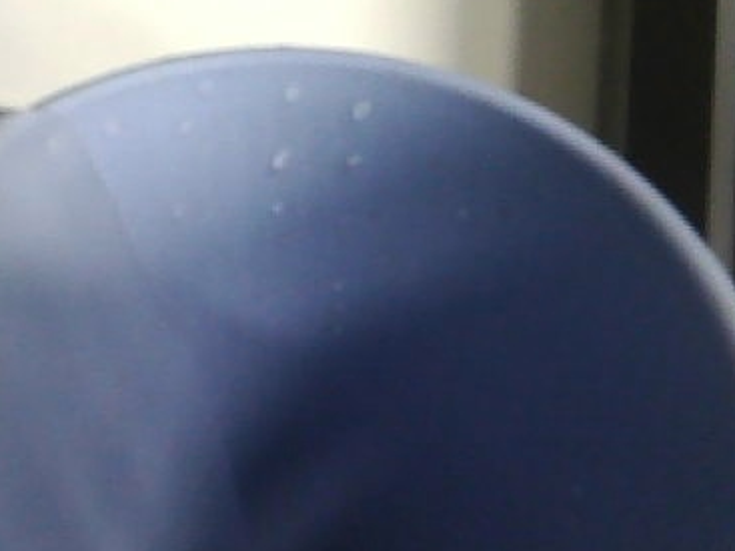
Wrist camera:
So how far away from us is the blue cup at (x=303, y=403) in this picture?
133 mm
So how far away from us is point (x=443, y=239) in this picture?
111 mm
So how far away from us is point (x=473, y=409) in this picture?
122 mm
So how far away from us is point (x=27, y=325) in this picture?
103 mm
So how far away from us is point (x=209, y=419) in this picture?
130 mm
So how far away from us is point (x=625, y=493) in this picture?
102 mm
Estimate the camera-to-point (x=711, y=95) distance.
254 mm
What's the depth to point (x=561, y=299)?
106 mm
